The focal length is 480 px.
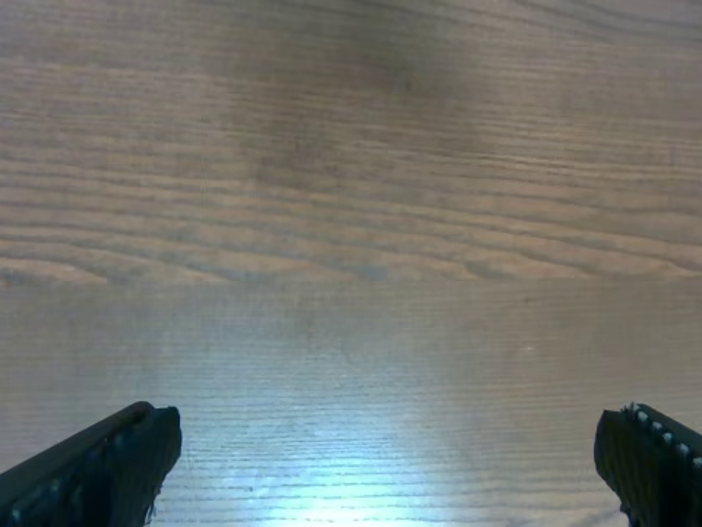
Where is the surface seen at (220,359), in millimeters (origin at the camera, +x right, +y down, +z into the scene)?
(-86, 64, 324)

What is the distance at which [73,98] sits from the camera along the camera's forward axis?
32.1 centimetres

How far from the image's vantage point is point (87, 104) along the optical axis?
0.321 metres

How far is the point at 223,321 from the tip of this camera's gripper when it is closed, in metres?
0.248

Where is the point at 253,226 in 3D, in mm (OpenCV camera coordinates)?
(-65, -25, 329)

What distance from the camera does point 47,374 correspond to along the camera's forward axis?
31.4 centimetres

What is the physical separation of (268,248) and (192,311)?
2.54 inches

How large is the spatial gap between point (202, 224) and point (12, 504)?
0.901 ft

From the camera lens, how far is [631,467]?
8.6cm

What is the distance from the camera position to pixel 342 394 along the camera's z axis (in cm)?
33.2

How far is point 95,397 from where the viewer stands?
12.44 inches

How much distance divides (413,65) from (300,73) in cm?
8.2

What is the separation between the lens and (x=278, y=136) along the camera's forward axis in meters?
0.333

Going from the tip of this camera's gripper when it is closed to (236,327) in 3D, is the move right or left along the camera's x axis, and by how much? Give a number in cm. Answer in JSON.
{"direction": "left", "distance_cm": 8.3}

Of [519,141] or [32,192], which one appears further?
[519,141]

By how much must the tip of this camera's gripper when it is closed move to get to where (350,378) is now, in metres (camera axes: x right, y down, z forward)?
(-0.007, 0.046, 0.238)

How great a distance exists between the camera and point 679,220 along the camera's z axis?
364 millimetres

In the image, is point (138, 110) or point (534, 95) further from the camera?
point (534, 95)

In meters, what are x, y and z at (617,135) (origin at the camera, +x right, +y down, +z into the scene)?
(0.213, -0.102, 0.361)

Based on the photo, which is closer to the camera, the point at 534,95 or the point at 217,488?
the point at 217,488

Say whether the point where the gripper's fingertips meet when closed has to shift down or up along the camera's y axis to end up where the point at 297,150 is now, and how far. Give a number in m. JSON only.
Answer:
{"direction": "up", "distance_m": 0.112}

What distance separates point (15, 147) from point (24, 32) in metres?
0.074

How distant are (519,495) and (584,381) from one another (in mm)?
98

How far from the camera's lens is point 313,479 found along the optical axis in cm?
32.8

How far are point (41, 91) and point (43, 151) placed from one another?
0.127 feet
